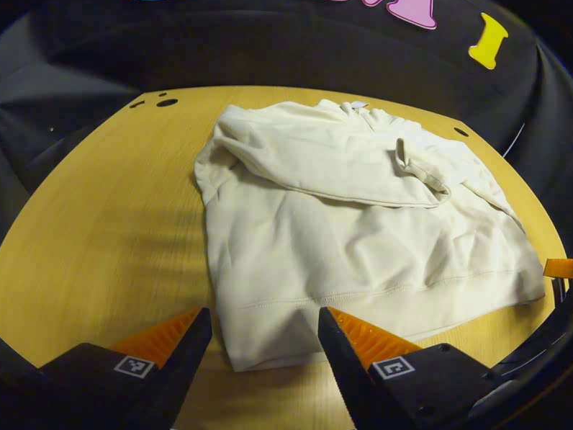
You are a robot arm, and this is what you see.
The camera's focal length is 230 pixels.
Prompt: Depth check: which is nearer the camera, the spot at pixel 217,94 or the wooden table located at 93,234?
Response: wooden table located at 93,234

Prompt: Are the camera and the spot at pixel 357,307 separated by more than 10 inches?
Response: Nope

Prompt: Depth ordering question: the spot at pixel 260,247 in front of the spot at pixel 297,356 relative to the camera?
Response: Nope

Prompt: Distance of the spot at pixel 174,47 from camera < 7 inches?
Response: Nope

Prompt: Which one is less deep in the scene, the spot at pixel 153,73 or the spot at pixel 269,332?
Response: spot at pixel 269,332

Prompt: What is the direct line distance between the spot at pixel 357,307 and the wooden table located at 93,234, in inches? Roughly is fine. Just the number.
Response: 11

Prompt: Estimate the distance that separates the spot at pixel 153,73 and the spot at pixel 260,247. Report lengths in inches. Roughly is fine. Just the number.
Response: 24

